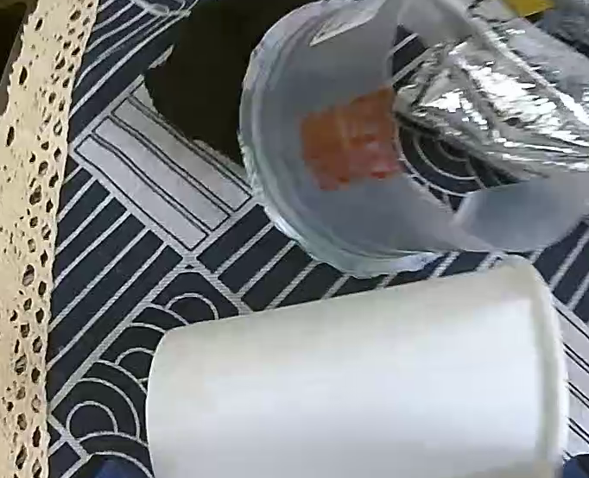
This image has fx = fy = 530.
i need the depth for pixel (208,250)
18.1 cm.

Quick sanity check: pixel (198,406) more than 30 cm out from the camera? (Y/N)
N.

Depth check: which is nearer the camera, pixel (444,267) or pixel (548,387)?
Pixel (548,387).

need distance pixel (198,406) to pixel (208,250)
7.8 cm.

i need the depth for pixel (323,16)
14.2 cm.

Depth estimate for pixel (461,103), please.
15.9 cm.

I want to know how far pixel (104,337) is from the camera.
17.0 cm.

